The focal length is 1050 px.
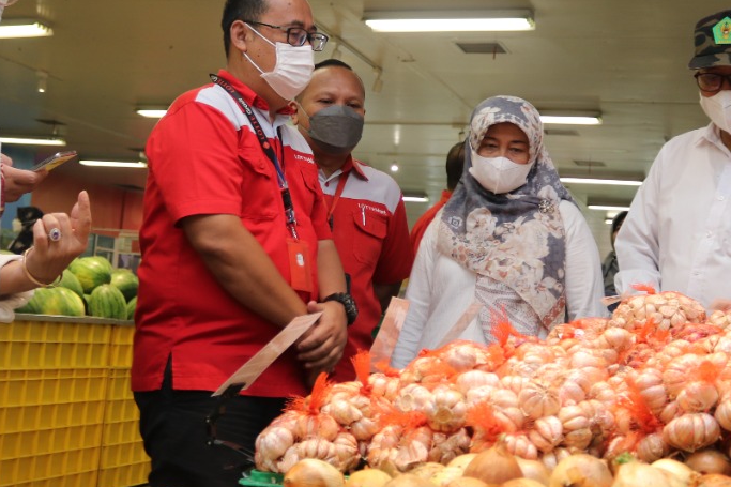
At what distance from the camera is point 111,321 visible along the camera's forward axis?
18.3 ft

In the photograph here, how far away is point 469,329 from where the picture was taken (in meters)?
2.86

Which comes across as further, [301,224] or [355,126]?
[355,126]

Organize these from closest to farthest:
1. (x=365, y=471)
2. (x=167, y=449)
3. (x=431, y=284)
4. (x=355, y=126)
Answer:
1. (x=365, y=471)
2. (x=167, y=449)
3. (x=431, y=284)
4. (x=355, y=126)

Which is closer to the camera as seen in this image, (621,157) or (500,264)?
(500,264)

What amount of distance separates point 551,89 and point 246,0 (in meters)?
9.18

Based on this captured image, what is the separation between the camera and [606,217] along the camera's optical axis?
22.4 m

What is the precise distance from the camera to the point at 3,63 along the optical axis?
467 inches

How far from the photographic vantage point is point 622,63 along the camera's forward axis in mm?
10499

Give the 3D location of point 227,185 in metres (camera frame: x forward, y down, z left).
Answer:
(2.54, -0.14, 0.33)

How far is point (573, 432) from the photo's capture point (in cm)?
167

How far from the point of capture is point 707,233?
2.92 metres

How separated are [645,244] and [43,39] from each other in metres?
8.91

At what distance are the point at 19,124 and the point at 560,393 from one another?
15.1 m

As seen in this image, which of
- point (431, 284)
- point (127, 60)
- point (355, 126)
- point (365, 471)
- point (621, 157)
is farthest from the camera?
point (621, 157)

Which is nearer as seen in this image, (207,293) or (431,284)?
(207,293)

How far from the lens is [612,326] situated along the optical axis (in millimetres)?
2236

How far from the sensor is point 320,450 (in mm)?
1831

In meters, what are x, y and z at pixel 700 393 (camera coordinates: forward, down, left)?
(1.59, 0.22, -0.50)

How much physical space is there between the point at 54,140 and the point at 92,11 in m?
7.42

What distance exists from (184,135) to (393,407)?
101 centimetres

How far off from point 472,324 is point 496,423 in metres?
1.17

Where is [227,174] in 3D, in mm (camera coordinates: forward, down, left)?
(2554, -167, 336)
